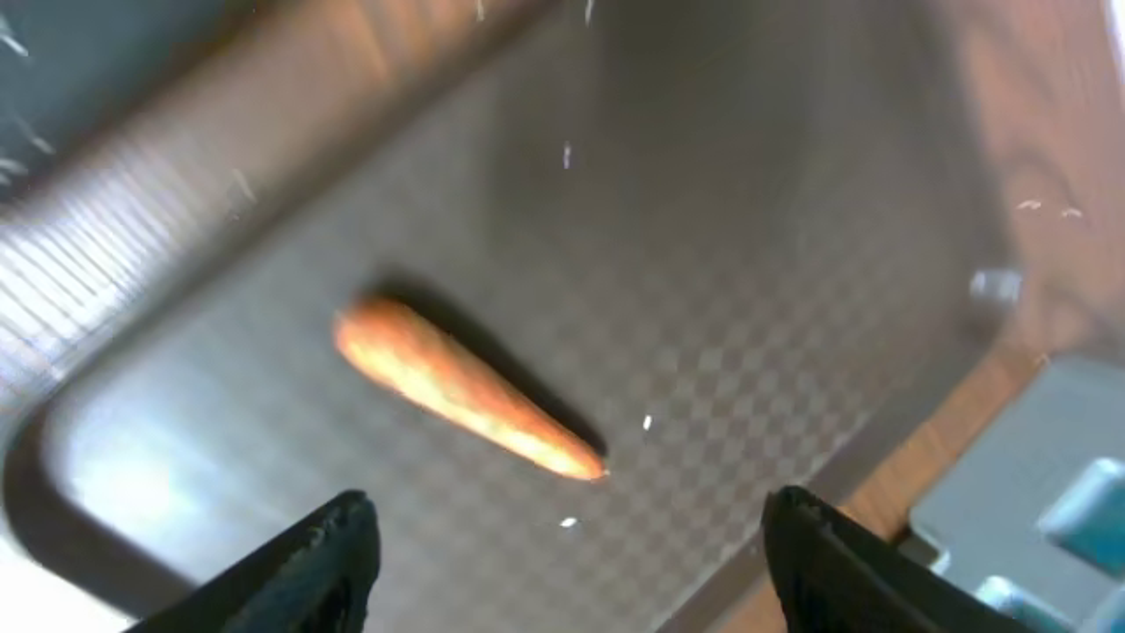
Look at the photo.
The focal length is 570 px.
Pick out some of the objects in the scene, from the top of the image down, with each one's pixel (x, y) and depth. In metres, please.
gray baking tray: [735, 247]; 0.268 m
orange carrot: [387, 341]; 0.201 m

